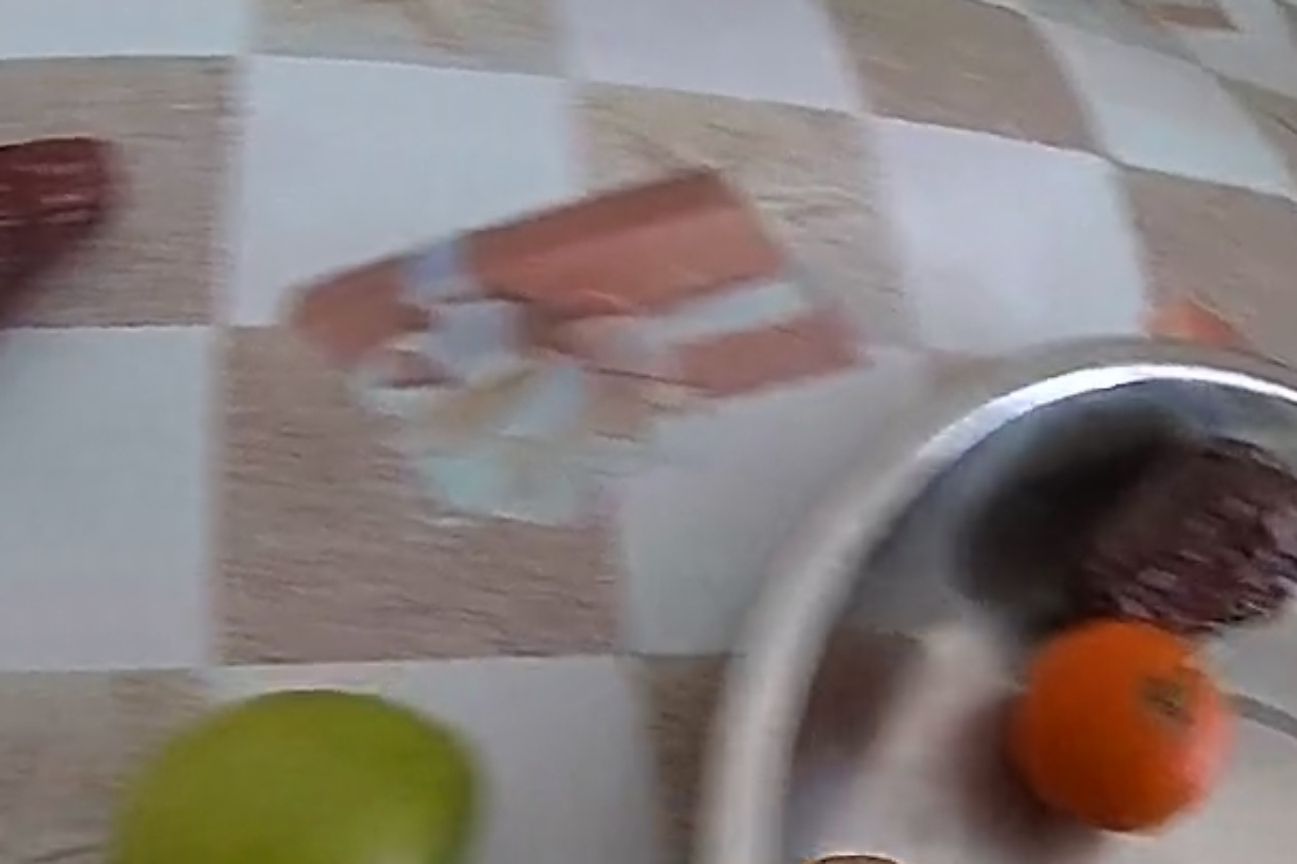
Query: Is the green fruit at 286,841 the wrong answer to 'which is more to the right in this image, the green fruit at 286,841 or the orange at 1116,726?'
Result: yes
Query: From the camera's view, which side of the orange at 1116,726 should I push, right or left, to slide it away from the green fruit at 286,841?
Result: left
